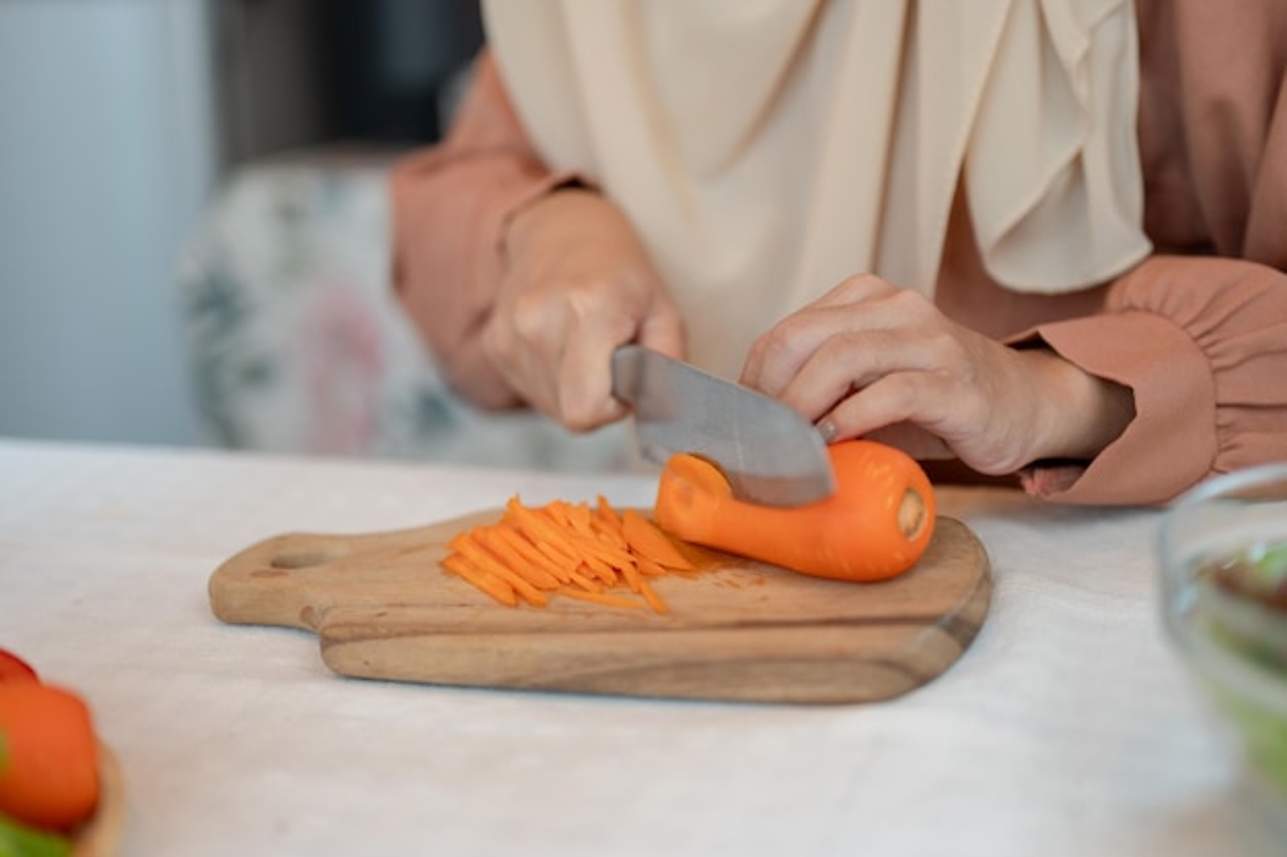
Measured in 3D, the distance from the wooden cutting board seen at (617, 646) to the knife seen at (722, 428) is 13.3 centimetres.
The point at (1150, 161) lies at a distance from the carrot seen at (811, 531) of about 35.1 centimetres.
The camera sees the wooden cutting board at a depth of 98.5 centimetres.
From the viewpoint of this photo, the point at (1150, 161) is 123.5 centimetres away.
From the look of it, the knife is 106.8 centimetres from the camera.
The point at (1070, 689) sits 96.1 centimetres from the camera.
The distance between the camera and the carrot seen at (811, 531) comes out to 101.3 centimetres.
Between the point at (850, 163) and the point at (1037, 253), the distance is 12.5 centimetres.
